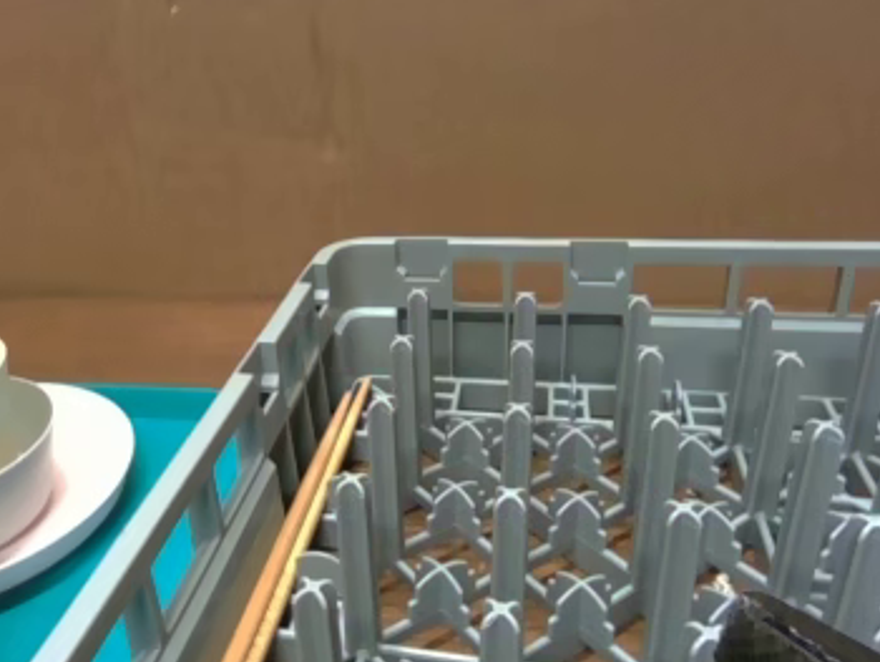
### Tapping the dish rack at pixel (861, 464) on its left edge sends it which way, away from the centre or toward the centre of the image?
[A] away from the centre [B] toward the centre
A

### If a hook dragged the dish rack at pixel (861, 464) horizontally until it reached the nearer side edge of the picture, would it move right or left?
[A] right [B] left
A

